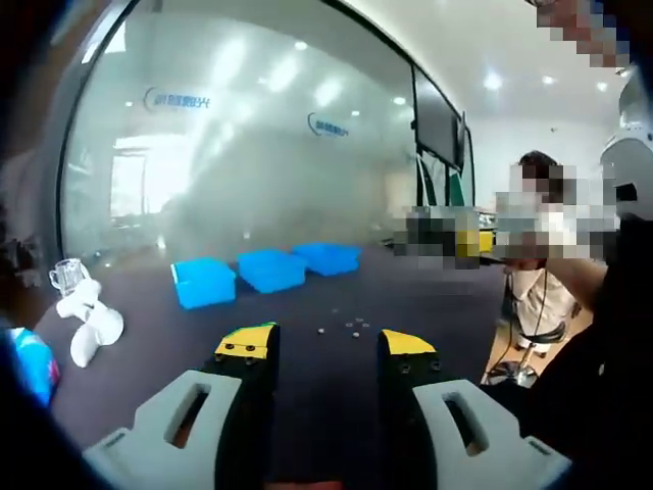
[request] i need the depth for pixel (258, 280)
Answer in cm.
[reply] Its depth is about 40.9 cm.
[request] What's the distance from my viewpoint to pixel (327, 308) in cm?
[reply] It's roughly 35.9 cm from the lens.
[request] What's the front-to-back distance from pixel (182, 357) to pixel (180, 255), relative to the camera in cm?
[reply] It's 35.6 cm deeper.
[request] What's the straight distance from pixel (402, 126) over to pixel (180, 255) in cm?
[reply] 148.6 cm or so.
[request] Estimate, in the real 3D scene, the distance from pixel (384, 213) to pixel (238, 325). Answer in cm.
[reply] It comes to 108.6 cm.
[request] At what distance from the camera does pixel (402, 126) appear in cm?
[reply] Maybe 132.1 cm.
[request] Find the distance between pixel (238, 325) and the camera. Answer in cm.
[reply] Around 28.9 cm.
